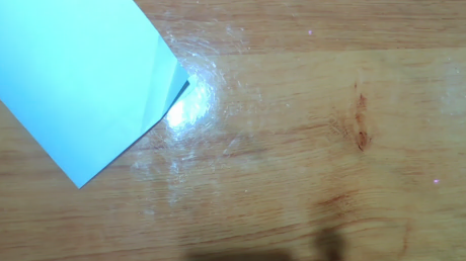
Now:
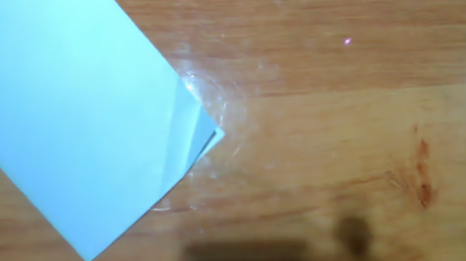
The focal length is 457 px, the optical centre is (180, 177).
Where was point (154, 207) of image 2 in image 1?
[134, 144]
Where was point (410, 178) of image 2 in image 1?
[350, 126]
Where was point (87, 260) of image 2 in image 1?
[78, 186]
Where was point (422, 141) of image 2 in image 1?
[361, 95]
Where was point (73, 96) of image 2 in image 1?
[70, 48]
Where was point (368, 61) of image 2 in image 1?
[318, 27]
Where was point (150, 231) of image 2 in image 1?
[132, 164]
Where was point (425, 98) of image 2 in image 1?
[365, 60]
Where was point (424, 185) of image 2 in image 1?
[361, 132]
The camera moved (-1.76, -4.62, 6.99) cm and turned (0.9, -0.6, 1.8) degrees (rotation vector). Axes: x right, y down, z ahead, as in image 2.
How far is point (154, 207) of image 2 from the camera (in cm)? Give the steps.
Same point in image 1: (134, 144)
Lens distortion: small
Corrected for the turn = (134, 144) rotated by (-0.9, 0.6, -1.8) degrees = (138, 153)
Parallax in y = 153 - 207 = -54 px
Pixels from centre = 153 - 177 = -24 px
Depth = (focal length × move down - pixels from centre × move ahead) / parallax = (457 × (-4.62) - (-24) × 6.99) / (-54) = (-2111.34 - (-167.76)) / (-54) = -1943.58 / (-54) = 36.0 cm
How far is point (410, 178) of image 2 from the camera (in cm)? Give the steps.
Same point in image 1: (350, 126)
Lens distortion: small
Corrected for the turn = (350, 126) rotated by (-0.9, 0.6, -1.8) degrees = (354, 128)
Parallax in x = 354 - 410 = -56 px
Pixels from centre = 354 - 180 = 174 px
Depth = (focal length × move right - pixels from centre × move ahead) / parallax = (457 × (-1.76) - 174 × 6.99) / (-56) = (-804.32 - 1216.26) / (-56) = -2020.58 / (-56) = 36.1 cm
